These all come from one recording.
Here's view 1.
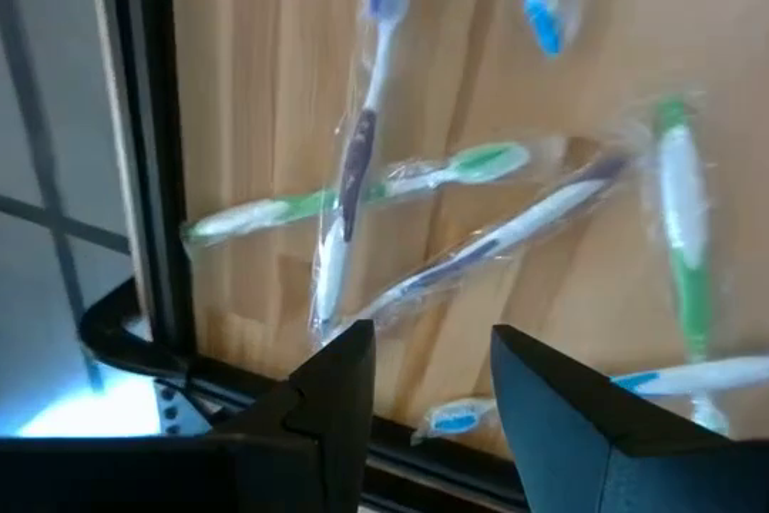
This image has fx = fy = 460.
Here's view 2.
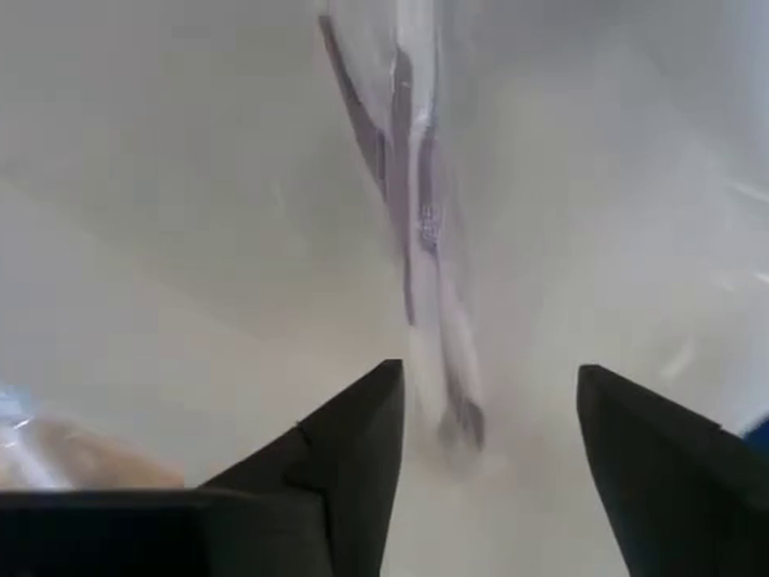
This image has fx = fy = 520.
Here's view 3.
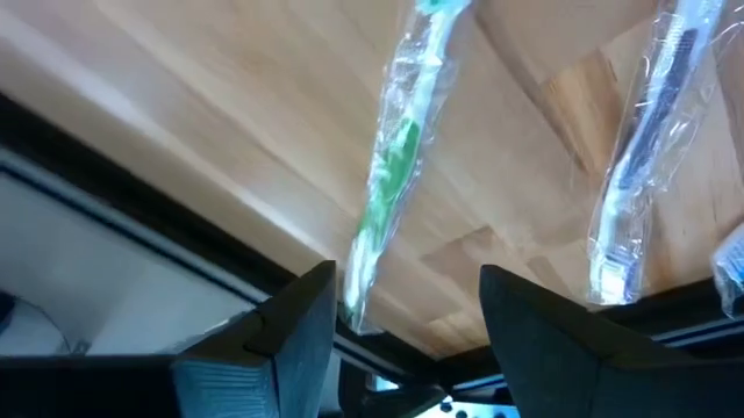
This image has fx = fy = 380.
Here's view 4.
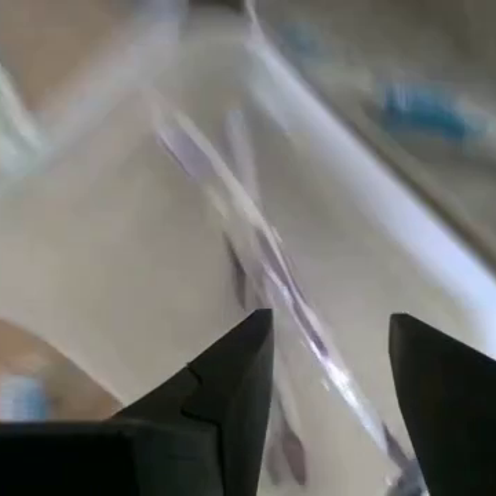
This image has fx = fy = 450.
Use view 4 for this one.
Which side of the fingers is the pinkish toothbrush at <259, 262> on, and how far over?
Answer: 2.7 cm to the left.
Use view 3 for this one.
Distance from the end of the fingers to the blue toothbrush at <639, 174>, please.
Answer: Approximately 9.6 cm.
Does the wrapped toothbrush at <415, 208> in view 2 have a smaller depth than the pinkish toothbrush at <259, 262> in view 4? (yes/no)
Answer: Yes.
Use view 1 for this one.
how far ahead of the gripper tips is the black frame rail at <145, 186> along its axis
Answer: Approximately 14.4 cm.
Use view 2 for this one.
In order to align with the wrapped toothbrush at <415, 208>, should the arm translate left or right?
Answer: Left.
